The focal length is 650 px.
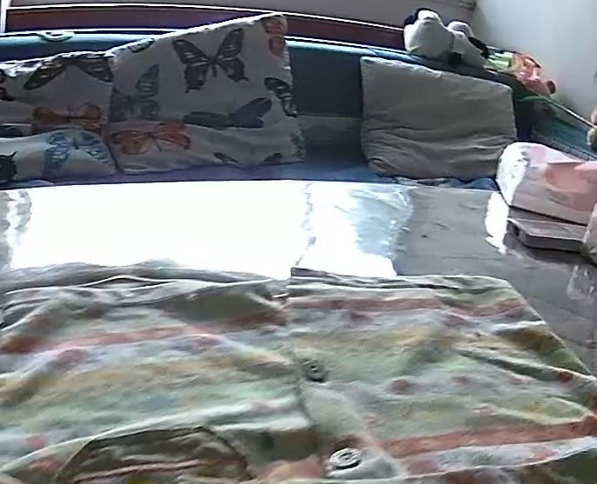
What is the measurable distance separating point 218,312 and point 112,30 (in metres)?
1.91

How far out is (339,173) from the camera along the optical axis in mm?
1972

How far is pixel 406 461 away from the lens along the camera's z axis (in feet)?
0.89

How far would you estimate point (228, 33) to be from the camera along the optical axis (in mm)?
1908

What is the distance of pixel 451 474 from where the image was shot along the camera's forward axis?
9.65 inches

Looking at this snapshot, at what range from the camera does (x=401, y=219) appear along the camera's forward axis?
58.6cm

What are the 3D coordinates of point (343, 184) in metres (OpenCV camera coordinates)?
(0.045, -0.059, 0.659)

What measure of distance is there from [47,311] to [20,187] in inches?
53.04

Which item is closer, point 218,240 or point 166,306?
point 166,306

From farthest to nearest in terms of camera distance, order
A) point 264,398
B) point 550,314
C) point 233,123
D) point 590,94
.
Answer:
point 590,94 > point 233,123 > point 550,314 > point 264,398

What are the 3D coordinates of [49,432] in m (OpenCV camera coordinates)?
(-0.110, 0.080, 0.259)

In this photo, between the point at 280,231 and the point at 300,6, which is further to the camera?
the point at 300,6

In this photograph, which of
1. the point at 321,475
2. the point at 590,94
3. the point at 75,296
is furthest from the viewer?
the point at 590,94

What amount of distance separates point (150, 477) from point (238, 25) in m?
1.85

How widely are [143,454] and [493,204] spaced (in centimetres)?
53.3

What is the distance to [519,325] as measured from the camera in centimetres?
39.6

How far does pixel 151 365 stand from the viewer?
32.0 cm

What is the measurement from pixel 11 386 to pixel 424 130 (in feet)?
6.55

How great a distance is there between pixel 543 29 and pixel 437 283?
8.321 feet

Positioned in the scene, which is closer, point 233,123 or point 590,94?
point 233,123

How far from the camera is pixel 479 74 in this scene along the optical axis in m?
2.32

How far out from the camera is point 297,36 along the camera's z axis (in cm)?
227.0

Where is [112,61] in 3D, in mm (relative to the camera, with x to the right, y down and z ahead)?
(-525, -551, 1800)
